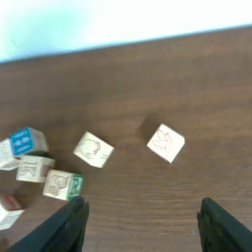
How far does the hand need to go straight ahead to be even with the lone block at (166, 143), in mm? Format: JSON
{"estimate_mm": 147}

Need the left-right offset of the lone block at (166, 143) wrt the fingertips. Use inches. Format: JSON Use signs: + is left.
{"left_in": -1.0}

